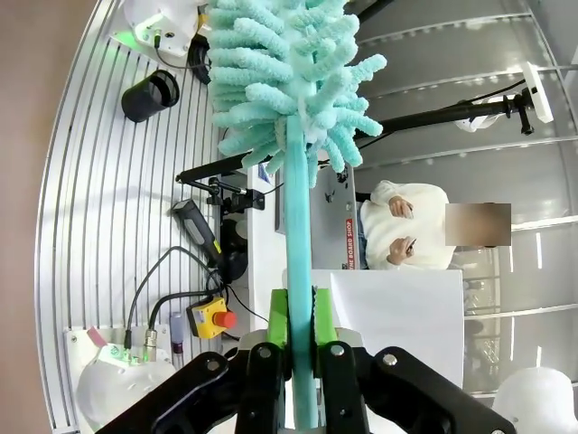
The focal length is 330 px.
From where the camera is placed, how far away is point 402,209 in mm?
1436

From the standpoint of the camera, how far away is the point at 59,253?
0.460 metres

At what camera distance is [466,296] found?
2123 mm

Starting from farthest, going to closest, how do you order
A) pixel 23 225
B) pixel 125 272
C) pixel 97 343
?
pixel 125 272, pixel 97 343, pixel 23 225

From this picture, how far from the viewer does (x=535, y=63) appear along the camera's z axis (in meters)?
1.870

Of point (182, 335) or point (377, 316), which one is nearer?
point (377, 316)

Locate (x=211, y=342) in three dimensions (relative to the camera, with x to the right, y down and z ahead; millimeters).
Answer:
(-192, 296, 754)

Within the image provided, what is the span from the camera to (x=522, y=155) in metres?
1.939

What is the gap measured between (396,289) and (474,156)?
205.0 centimetres

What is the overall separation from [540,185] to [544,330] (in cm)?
105.7

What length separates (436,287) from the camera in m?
0.516

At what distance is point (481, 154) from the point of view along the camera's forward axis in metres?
2.096

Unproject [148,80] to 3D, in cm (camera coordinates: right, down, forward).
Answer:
(-28.6, -28.6, 57.9)

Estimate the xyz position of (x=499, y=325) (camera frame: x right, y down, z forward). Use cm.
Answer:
(153.5, 76.2, 196.8)

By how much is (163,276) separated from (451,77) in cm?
260.0

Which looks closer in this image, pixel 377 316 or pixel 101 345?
pixel 101 345

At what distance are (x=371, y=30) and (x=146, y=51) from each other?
2685 millimetres

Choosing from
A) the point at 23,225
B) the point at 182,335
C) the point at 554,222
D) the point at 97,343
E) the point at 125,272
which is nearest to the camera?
the point at 23,225

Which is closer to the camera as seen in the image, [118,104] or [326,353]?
[326,353]

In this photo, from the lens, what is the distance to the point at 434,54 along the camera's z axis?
7.674ft

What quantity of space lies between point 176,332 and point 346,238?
528 millimetres

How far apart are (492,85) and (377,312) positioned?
7.917ft

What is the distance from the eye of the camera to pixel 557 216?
1.809 metres
